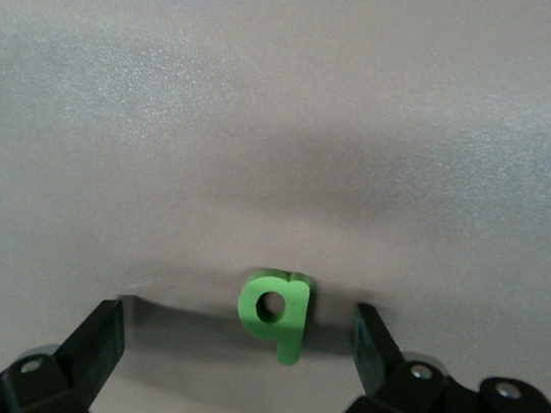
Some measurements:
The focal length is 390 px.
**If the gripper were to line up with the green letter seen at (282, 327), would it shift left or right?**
Looks like right.

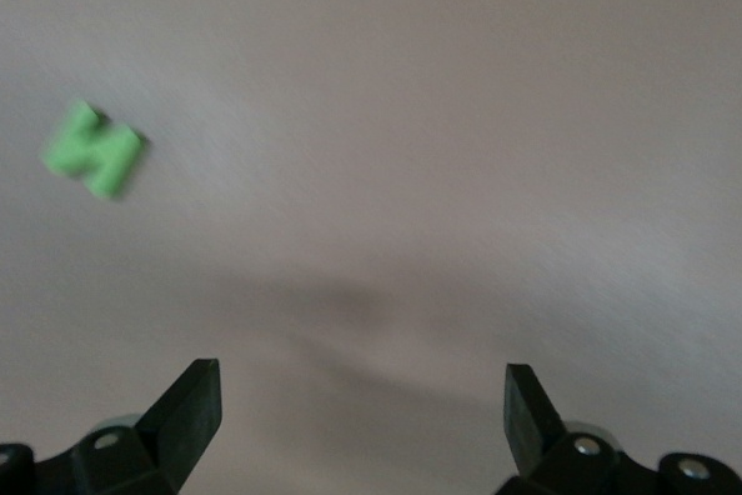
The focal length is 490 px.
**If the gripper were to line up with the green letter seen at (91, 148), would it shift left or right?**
Looks like left.

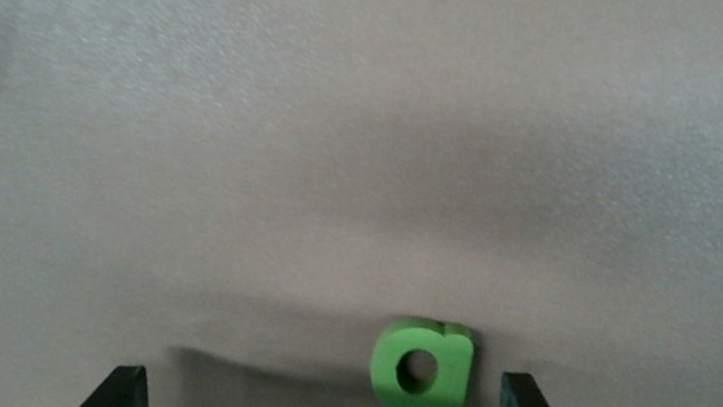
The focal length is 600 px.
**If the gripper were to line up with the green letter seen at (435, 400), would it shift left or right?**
Looks like right.

